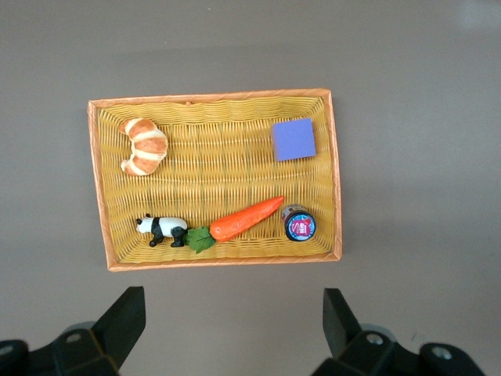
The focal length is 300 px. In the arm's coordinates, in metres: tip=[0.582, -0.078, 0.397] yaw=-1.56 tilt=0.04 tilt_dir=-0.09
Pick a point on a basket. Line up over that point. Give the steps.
Basket: pixel (220, 168)
Going straight down, the gripper lands at: (246, 218)
Offset right in the picture: about -0.046 m
Offset up in the picture: about 0.087 m
Picture right, in the arm's axes = (cos(yaw), sin(yaw)) = (cos(-1.56), sin(-1.56)) = (0.011, -1.000)
Picture up, in the arm's axes = (-sin(yaw), cos(yaw)) = (1.000, 0.011)
Move = offset right * picture right + offset up * picture up = -0.046 * (0.011, -1.000) + 0.087 * (1.000, 0.011) = (0.086, 0.047) m
New position = tip + move = (0.582, -0.078) + (0.086, 0.047) = (0.668, -0.031) m
Length of the move = sqrt(0.086^2 + 0.047^2) = 0.098 m
Lined up before moving (within 0.02 m)? 0.098 >= 0.02, so no
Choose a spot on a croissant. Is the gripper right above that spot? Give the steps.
Croissant: pixel (149, 140)
Going straight down, the gripper lands at: (246, 218)
Offset right in the picture: about -0.157 m
Offset up in the picture: about 0.134 m
Picture right, in the arm's axes = (cos(yaw), sin(yaw)) = (cos(-1.56), sin(-1.56)) = (0.011, -1.000)
Picture up, in the arm's axes = (-sin(yaw), cos(yaw)) = (1.000, 0.011)
Move = offset right * picture right + offset up * picture up = -0.157 * (0.011, -1.000) + 0.134 * (1.000, 0.011) = (0.132, 0.158) m
New position = tip + move = (0.582, -0.078) + (0.132, 0.158) = (0.714, 0.080) m
Length of the move = sqrt(0.132^2 + 0.158^2) = 0.206 m
Lined up (within 0.02 m)? 0.206 >= 0.02, so no
